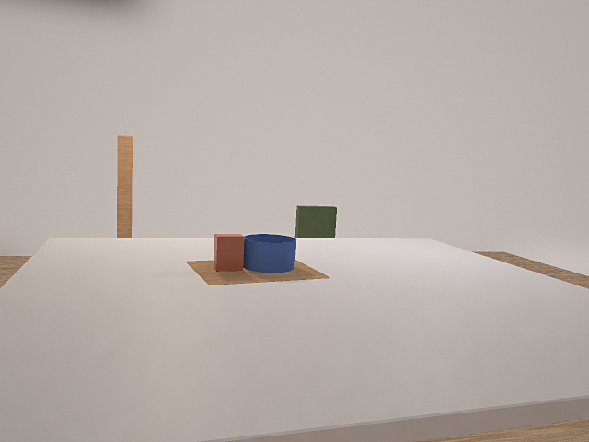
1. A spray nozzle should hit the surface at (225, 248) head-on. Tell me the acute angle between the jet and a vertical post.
approx. 90 degrees
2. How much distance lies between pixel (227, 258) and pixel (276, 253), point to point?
approx. 4 inches
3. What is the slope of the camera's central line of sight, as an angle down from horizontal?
approx. 7 degrees
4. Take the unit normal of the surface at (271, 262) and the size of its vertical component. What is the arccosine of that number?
approx. 88 degrees
